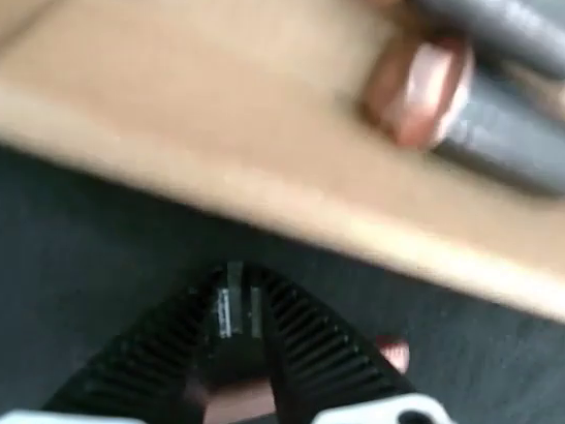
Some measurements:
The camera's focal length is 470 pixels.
Looking at this photo, what's the depth of the point at column 464, row 312? Tell me briefly. Its depth is about 13.8 centimetres.
Would you say the point at column 209, row 225 or the point at column 507, row 180 is farther from the camera? Tell me briefly. Probably the point at column 209, row 225.
Is distance camera to the point at column 428, row 301 smaller than 10 centimetres? Return a boolean. false
the point at column 93, row 282 further than 20 centimetres from cam
Return a boolean. false
Quick check: how far is the point at column 464, row 312 from the point at column 507, row 180? Tell me briefly. The distance is about 5.4 centimetres.
